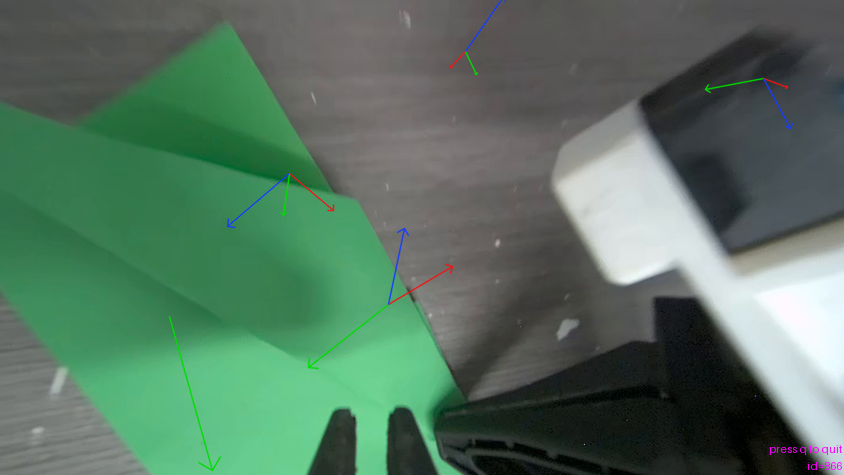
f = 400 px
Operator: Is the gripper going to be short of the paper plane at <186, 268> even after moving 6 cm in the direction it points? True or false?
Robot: False
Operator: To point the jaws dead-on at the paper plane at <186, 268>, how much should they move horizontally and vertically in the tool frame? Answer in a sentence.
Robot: The end effector points straight at the paper plane at <186, 268> after shifting 5.7 cm to the left and 1.5 cm up.
